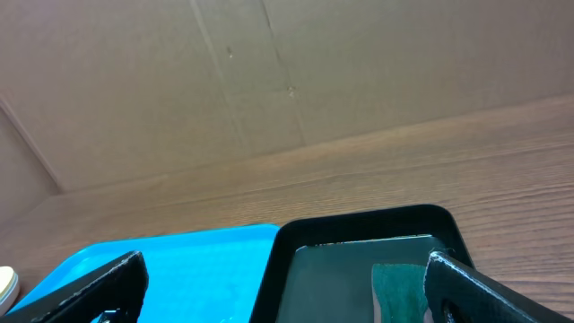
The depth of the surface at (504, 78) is 20.1 in.
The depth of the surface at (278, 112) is 25.1 in.
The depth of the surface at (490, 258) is 10.7 in.
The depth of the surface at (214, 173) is 26.5 in.
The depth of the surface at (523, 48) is 19.0 in.
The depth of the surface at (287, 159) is 24.4 in.
